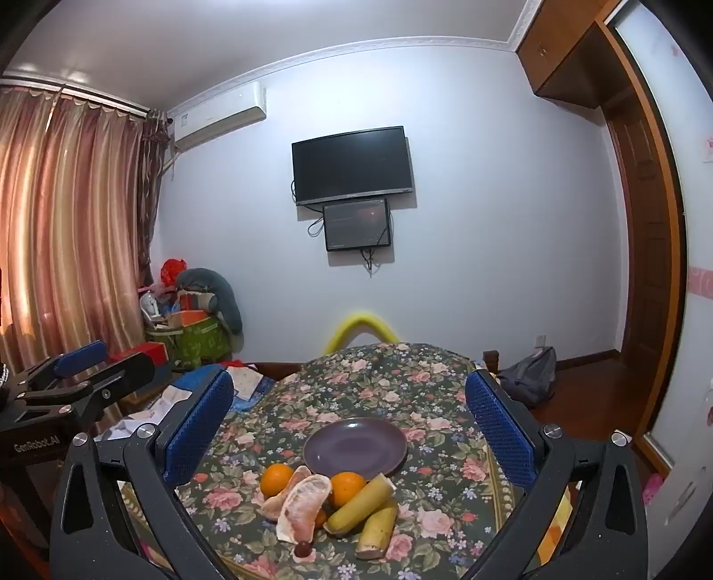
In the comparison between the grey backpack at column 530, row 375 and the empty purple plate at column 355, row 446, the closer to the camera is the empty purple plate.
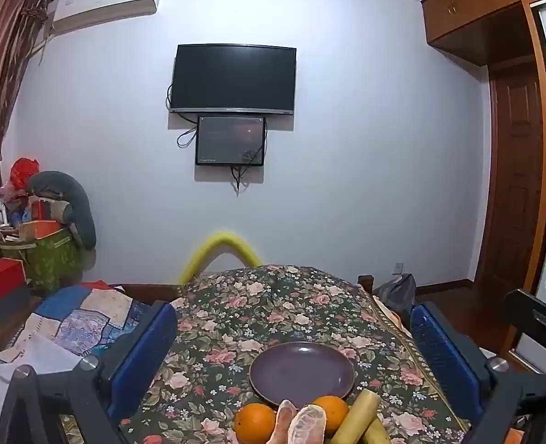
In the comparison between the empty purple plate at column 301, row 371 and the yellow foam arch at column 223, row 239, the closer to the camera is the empty purple plate.
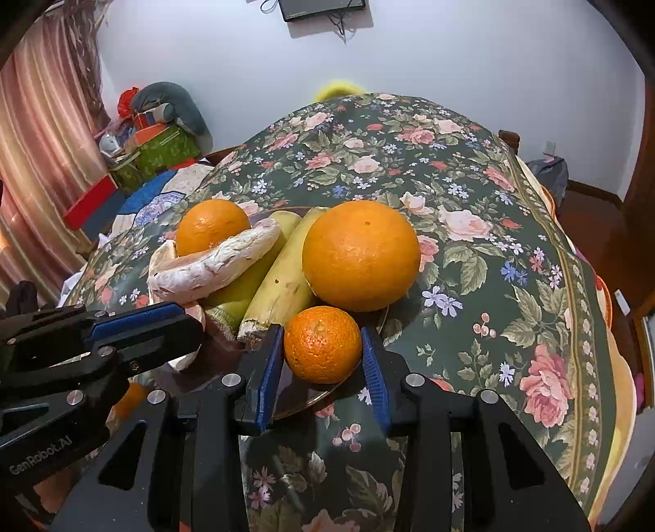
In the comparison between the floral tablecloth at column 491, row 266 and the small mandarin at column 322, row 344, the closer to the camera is the small mandarin.
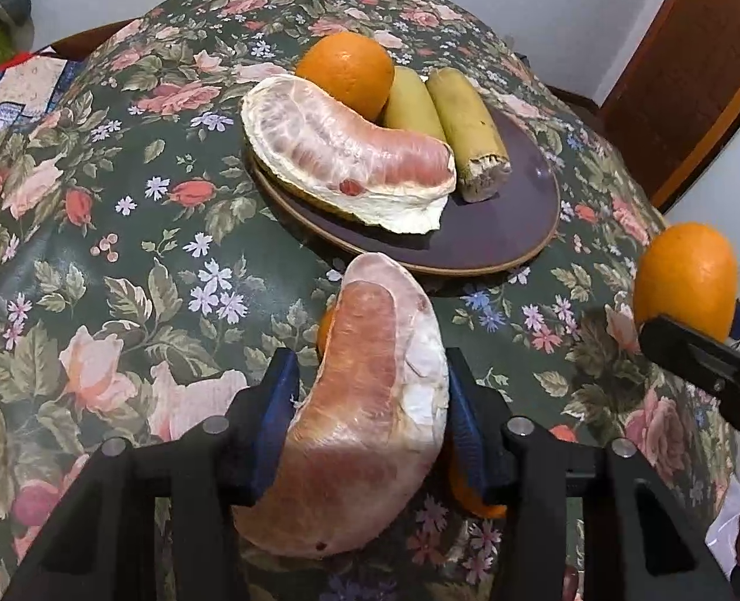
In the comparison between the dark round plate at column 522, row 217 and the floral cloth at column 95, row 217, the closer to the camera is the floral cloth.
